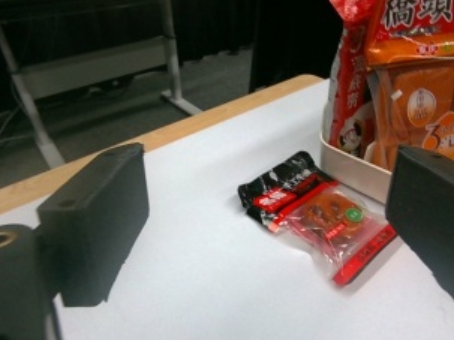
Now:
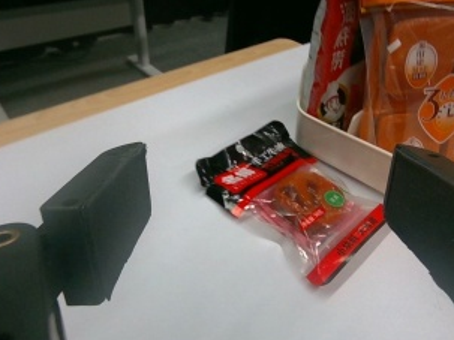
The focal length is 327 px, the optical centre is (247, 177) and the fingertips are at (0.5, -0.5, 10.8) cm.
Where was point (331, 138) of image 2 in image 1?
[350, 164]
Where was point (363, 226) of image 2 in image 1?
[380, 237]
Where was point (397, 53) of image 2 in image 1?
[400, 100]
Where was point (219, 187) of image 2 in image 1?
[257, 208]
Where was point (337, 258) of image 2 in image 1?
[358, 263]
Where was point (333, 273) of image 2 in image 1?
[354, 275]
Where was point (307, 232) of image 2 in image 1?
[331, 242]
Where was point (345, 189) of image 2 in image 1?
[363, 207]
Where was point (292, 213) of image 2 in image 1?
[319, 227]
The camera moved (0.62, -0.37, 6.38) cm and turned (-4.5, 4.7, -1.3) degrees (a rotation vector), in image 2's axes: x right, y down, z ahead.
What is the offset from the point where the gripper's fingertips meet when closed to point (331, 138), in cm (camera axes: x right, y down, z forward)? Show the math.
Same point in image 1: (350, 164)
Lens distortion: small
With the camera's turn undone = (350, 164) rotated by (4.5, -4.7, 1.3) degrees = (322, 141)
Disparity in x = 322 - 331 = -9 px, too small to triangulate
Depth ~ 30.9 cm
Right of the camera ~ 8.1 cm
Down from the camera ~ -3.7 cm
From the fingertips = (right, down, depth) - fingertips = (8.1, -3.7, 30.9) - (0.5, -0.5, 10.8) = (7.6, -3.2, 20.1) cm
Between the fingers? no
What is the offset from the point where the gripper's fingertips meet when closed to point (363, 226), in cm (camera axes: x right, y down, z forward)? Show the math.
Same point in image 1: (380, 237)
Lens distortion: small
With the camera's turn undone = (380, 237) rotated by (4.5, -4.7, 1.3) degrees = (347, 212)
Disparity in x = 347 - 363 = -16 px
Pixels from centre = 347 - 247 = 100 px
Depth = (focal length * move right - pixels from centre * move ahead) / disparity = (327 * 0.62 - 100 * 6.38) / (-16) = (202.74 - 638) / (-16) = -435.26 / (-16) = 27.2 cm
Right of the camera = (x - centre x) * depth / focal length = (363 - 247) * 27.2 / 327 = 9.6 cm
Down from the camera = (y - centre y) * depth / focal length = (226 - 177) * 27.2 / 327 = 4.1 cm
From the fingertips = (right, down, depth) - fingertips = (9.6, 4.1, 27.2) - (0.5, -0.5, 10.8) = (9.1, 4.6, 16.4) cm
Between the fingers? no
